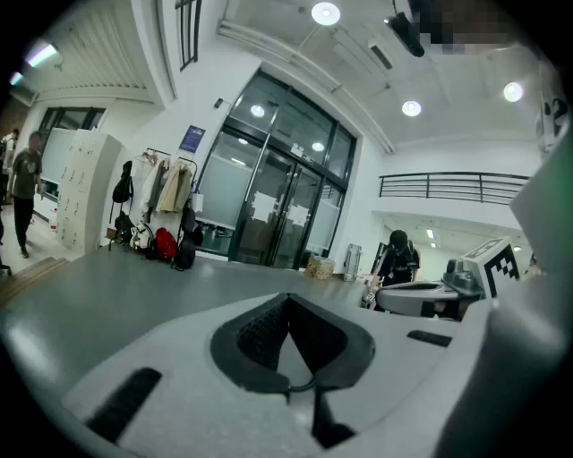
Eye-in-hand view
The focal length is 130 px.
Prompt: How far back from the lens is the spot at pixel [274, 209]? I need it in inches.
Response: Approx. 118.3 in

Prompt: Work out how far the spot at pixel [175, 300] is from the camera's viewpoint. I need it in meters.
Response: Approx. 1.052 m

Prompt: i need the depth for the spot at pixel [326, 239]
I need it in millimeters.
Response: Approx. 3893 mm

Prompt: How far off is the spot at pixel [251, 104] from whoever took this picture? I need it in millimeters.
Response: Approx. 2378 mm

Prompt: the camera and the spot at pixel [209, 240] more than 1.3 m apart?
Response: Yes

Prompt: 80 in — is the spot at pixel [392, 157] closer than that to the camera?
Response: No

